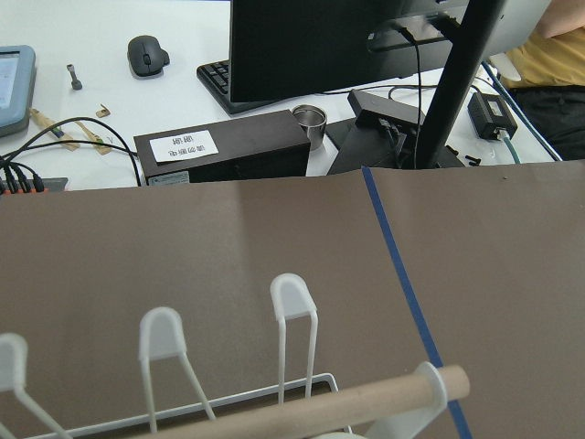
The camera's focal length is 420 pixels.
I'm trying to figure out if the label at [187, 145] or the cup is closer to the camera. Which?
label
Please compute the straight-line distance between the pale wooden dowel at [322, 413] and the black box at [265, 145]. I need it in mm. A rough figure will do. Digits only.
433
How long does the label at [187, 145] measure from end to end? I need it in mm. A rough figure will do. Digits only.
79
